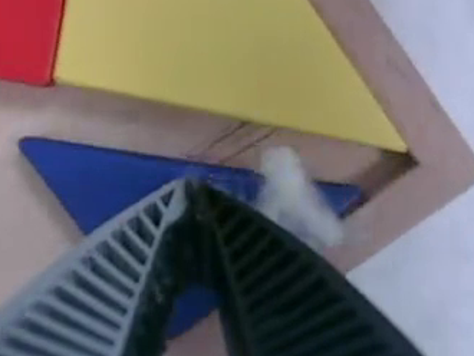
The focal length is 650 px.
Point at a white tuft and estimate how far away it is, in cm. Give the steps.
Location: (295, 195)
Edge pixels: (260, 155), (323, 251)
Span in pixels = √((323 - 260)² + (251 - 155)²) = 115 px
Actual span ≈ 2.3 cm
Depth = focal length × actual span / span in pixels = 650 × 2.3 / 115 = 13.0 cm
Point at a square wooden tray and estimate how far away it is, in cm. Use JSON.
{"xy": [349, 30], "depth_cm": 12.9}
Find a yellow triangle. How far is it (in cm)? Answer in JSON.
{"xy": [188, 0], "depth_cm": 12.7}
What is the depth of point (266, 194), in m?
0.130
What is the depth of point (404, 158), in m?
0.133
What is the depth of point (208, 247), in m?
0.115
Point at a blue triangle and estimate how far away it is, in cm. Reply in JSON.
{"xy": [95, 170], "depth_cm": 13.1}
